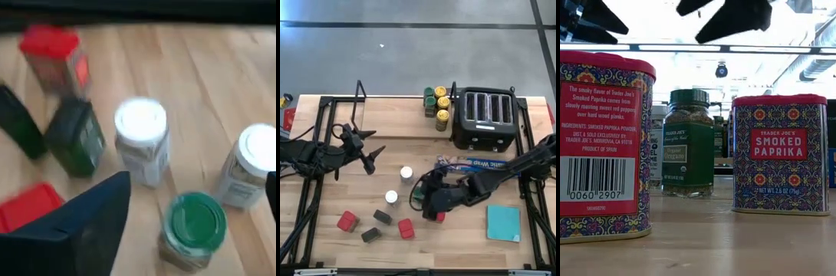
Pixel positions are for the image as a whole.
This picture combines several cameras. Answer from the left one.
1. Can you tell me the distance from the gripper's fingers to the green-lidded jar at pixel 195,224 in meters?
0.072 m
